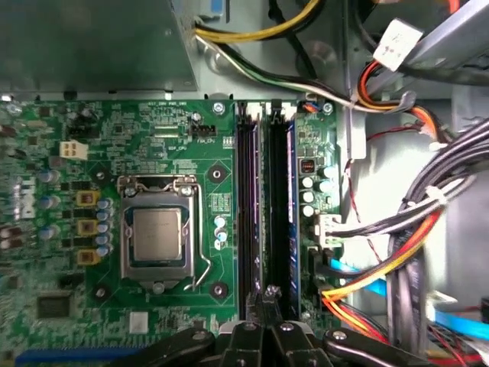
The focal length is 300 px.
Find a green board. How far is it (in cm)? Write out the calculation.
Position in the image: (124, 144)
Opposite edges: (118, 101), (118, 345)
Size in the image = 345 - 101 = 244 px
Real size ≈ 15.8 cm
Distance from the camera = focal length × real size / size in the image = 300 × 15.8 / 244 = 19.4 cm
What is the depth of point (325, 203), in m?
0.196
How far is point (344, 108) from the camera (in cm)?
20.9
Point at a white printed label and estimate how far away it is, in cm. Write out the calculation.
Position in the image: (401, 36)
Opposite edges: (383, 35), (409, 52)
Size in the image = √((409 - 383)² + (52 - 35)²) = 31 px
Real size ≈ 1.4 cm
Distance from the camera = focal length × real size / size in the image = 300 × 1.4 / 31 = 13.5 cm
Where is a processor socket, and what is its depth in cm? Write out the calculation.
Position in the image: (157, 227)
Opposite edges: (157, 208), (157, 261)
Size in the image = 261 - 208 = 53 px
Real size ≈ 3.3 cm
Distance from the camera = focal length × real size / size in the image = 300 × 3.3 / 53 = 18.7 cm
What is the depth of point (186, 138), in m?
0.199
